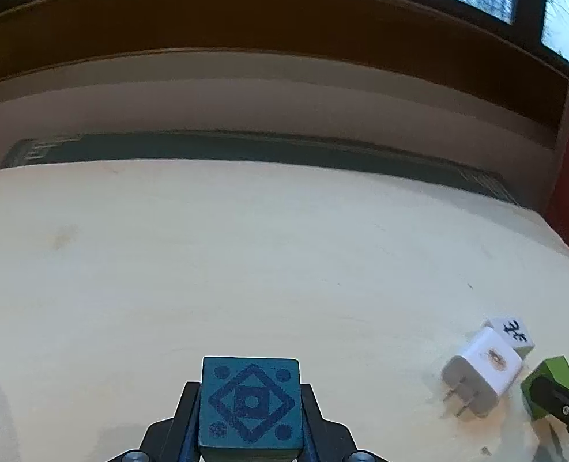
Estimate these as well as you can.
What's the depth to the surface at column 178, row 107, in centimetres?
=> 45.4 centimetres.
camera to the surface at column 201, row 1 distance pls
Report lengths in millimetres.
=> 373 millimetres.
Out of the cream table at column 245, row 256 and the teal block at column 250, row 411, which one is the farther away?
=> The cream table.
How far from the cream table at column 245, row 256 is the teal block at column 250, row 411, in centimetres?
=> 17.7 centimetres.
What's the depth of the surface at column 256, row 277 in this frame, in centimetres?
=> 24.2 centimetres.
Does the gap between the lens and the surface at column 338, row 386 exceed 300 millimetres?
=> No.
